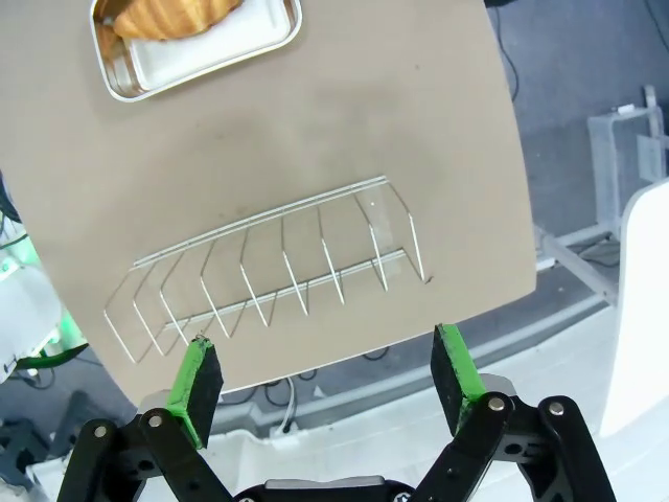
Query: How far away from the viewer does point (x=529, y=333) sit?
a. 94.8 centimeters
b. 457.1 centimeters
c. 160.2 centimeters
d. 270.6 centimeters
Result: c
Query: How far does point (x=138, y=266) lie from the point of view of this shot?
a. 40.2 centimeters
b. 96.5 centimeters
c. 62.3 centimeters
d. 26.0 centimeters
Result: a
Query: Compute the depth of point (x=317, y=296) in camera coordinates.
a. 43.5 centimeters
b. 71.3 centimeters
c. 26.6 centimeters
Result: a
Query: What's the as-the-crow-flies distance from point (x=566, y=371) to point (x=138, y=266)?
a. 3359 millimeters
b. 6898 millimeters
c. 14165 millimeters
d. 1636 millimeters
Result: d
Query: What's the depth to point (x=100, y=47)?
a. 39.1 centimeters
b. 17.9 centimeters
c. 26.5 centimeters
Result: c
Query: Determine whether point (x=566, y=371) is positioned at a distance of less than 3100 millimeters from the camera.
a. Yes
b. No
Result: a
